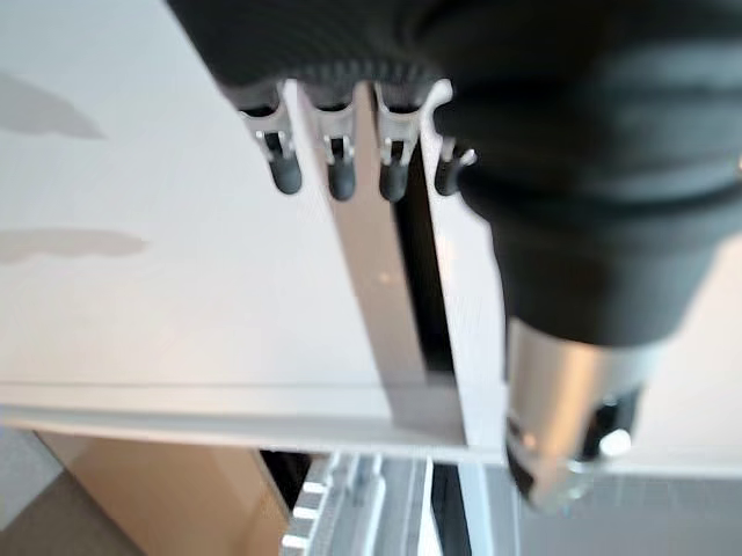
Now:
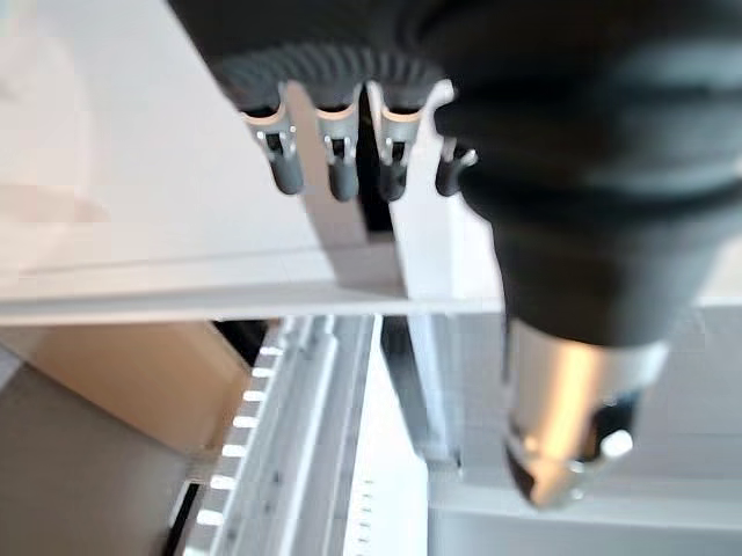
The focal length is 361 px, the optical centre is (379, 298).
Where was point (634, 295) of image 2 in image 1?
on the gripper
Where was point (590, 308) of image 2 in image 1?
on the gripper
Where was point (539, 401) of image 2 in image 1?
on the gripper
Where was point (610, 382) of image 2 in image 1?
on the gripper
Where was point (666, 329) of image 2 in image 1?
on the gripper
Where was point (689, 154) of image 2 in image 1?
on the gripper
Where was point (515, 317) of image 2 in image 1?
on the gripper
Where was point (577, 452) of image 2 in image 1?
on the gripper
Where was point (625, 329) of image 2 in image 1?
on the gripper
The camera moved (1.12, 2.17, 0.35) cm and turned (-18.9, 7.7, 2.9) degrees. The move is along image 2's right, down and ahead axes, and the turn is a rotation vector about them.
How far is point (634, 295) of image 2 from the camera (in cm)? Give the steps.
Match in image 1: it moves with the camera, so can't triangulate
Depth by eye ≈ 6.3 cm
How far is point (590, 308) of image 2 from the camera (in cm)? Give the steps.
Match in image 1: it moves with the camera, so can't triangulate
Depth by eye ≈ 6.8 cm
